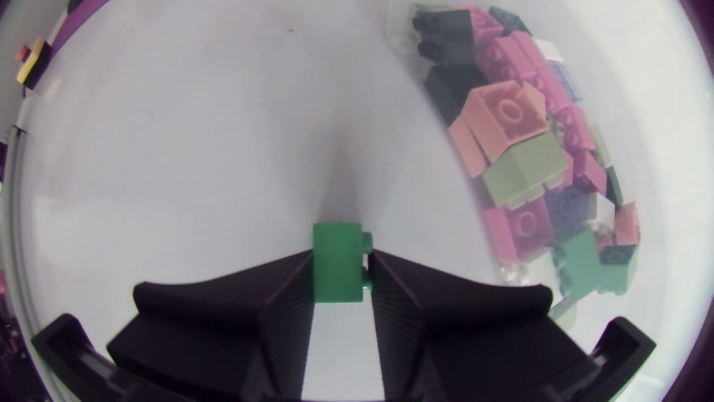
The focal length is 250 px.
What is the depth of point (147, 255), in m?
0.12
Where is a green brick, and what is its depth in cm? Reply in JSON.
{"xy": [337, 262], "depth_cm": 9.7}
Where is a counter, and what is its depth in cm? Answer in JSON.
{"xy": [191, 146], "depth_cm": 13.3}
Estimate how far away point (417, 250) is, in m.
0.13
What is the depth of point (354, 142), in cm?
13.8
